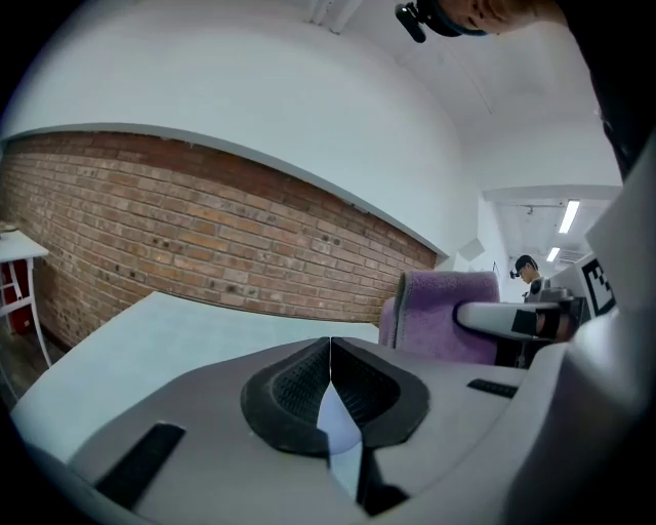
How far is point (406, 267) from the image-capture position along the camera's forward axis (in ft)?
3.63

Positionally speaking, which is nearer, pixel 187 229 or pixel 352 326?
pixel 187 229

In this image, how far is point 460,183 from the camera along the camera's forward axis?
117.5cm

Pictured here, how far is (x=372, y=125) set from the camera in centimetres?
68.1

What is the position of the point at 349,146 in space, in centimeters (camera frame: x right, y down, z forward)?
(9.6, -55.4, 63.7)

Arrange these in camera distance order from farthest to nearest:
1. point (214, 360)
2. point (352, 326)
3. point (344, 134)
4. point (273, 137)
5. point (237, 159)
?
point (352, 326) → point (344, 134) → point (237, 159) → point (273, 137) → point (214, 360)

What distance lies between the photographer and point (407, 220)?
863mm

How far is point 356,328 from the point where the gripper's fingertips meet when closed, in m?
0.80

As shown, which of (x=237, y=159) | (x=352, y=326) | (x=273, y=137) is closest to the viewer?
(x=273, y=137)

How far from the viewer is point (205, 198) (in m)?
0.53

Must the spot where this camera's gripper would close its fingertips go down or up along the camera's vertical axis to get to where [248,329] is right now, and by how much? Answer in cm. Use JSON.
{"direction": "down", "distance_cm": 20.1}

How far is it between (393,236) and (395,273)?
0.26m

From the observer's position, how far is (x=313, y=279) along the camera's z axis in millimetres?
790

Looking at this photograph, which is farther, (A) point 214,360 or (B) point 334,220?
(B) point 334,220

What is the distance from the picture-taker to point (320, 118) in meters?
0.56

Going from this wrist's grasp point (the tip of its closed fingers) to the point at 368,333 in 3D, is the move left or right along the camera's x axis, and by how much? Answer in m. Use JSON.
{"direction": "right", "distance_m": 0.210}

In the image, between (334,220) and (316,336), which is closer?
(316,336)

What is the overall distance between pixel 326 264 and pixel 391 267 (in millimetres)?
495

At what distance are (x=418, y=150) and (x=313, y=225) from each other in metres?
0.94

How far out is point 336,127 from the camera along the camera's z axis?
0.60 metres

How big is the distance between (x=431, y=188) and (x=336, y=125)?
0.80 metres

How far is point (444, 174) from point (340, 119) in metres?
1.01

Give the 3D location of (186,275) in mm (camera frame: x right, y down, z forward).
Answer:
(-620, 61, 526)

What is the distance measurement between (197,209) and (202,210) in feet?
0.08

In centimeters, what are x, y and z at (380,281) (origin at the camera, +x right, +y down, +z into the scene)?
(34.7, 13.5, 100.0)

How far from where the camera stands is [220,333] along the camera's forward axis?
16.58 inches

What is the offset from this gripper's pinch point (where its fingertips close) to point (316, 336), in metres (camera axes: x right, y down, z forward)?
(-0.062, 0.269, 0.507)
